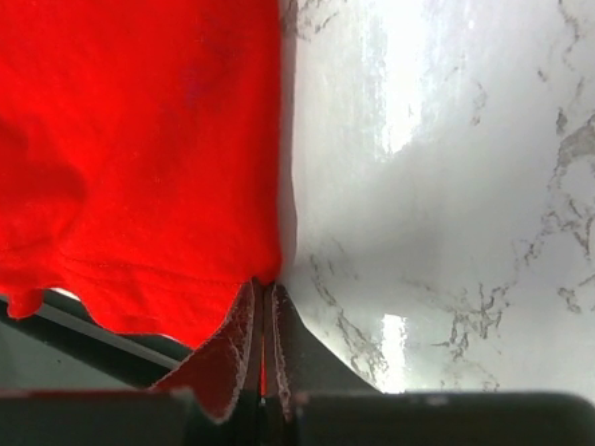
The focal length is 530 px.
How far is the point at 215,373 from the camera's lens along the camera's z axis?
84mm

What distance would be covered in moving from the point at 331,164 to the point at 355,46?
0.03m

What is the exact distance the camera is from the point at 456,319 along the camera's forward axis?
0.12 m

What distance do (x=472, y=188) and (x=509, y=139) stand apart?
0.01 metres

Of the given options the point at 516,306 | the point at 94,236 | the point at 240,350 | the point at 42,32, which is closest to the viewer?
the point at 240,350

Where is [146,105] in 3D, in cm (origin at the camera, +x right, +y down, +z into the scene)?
(-4.0, -3.1, 13.6)

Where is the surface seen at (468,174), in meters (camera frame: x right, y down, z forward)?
(0.034, -0.010, 0.107)

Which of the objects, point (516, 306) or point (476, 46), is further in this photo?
point (516, 306)

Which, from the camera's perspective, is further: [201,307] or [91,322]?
[91,322]

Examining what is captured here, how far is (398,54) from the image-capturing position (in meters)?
0.10

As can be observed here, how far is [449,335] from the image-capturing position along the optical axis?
0.13m

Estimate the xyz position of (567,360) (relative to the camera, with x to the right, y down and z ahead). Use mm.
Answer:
(58, 30, 116)

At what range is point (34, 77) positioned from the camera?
15.4 cm

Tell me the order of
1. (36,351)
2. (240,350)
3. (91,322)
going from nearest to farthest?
(240,350), (91,322), (36,351)

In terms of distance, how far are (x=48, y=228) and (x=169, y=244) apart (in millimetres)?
54

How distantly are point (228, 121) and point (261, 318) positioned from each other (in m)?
0.05

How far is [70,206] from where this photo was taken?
17.1 centimetres

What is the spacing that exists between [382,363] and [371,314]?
1.6 centimetres

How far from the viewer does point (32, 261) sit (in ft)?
0.60

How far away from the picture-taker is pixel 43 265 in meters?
0.19

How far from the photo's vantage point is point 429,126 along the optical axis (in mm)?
107

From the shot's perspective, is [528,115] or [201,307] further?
[201,307]
